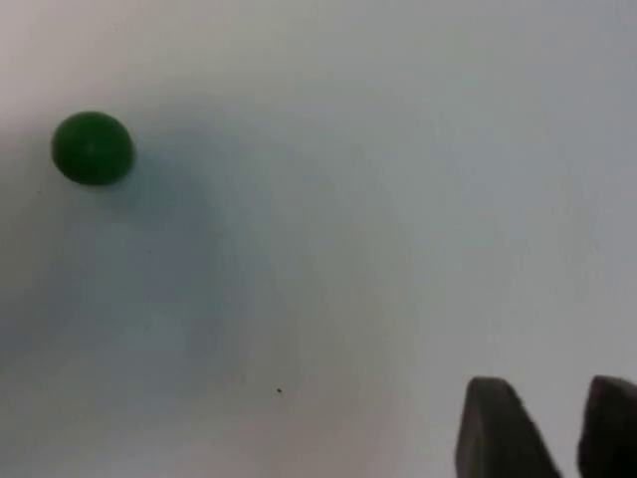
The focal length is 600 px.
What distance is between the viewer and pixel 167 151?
373mm

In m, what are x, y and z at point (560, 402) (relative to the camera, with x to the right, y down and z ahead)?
(0.128, 0.077, 0.323)

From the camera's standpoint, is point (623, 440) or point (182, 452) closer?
point (623, 440)

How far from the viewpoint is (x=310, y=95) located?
378mm

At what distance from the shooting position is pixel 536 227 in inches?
13.69

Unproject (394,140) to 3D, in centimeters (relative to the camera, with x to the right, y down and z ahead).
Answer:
(4.7, -7.0, 36.7)

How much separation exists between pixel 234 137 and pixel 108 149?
74 mm

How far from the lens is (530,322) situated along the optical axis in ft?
1.096

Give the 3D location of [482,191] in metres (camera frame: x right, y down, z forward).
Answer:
(0.096, -0.038, 0.355)

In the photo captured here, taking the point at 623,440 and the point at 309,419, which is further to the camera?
the point at 309,419

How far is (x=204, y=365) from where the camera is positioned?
33.9 cm

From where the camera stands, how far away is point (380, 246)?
1.148ft

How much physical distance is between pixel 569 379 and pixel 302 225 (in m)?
0.169

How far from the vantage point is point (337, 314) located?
0.342 meters

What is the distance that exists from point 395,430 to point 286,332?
7.9 cm

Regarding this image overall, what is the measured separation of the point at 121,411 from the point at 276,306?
10.2 centimetres

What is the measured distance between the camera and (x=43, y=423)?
336 mm

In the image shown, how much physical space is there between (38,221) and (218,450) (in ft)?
0.569

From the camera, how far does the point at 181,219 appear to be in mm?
362

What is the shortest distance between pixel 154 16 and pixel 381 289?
232mm

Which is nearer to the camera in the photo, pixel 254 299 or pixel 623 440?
pixel 623 440
